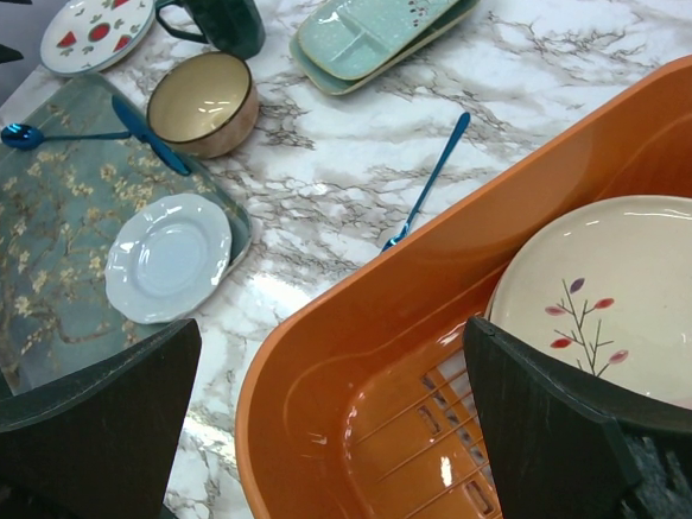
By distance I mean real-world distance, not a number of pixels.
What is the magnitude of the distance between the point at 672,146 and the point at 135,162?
0.563m

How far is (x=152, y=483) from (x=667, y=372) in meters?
0.299

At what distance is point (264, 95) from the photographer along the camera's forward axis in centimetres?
58.8

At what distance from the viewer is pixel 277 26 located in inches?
25.04

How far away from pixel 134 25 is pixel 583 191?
71.0 centimetres

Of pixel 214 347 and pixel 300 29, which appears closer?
pixel 214 347

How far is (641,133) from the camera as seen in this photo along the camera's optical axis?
0.300 meters

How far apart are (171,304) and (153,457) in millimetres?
378

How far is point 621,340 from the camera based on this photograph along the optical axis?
0.972ft

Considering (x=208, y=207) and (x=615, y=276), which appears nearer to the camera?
(x=615, y=276)

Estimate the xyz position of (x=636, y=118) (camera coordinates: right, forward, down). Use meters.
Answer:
(0.178, 0.283, -0.087)

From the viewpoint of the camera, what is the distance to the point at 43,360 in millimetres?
504

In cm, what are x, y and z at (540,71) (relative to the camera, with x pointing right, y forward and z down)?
(20.6, 49.3, -19.9)

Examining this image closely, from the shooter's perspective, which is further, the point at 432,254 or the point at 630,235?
the point at 630,235

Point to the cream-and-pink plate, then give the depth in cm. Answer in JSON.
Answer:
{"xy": [629, 303], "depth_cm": 30.3}

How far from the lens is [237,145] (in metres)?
0.535

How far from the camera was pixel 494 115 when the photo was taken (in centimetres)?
48.5

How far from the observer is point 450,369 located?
37.1 cm
